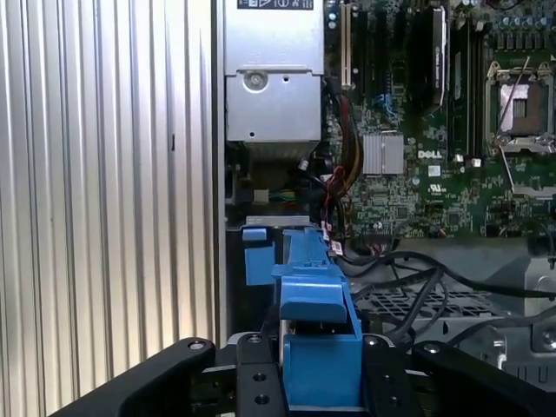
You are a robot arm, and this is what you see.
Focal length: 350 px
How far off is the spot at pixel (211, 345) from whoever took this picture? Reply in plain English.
From the viewpoint of this photo, the spot at pixel (211, 345) is 10.6 centimetres away.
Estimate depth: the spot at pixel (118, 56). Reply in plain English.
The range from the camera to the spot at pixel (118, 56) is 37.7 centimetres.
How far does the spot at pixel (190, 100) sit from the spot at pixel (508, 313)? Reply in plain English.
The distance of the spot at pixel (508, 313) from the spot at pixel (190, 100) is about 38.6 centimetres.
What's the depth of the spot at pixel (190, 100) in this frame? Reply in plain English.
The spot at pixel (190, 100) sits 38.3 centimetres from the camera.
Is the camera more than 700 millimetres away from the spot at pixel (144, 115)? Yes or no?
no
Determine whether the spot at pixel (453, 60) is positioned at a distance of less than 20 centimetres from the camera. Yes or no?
no
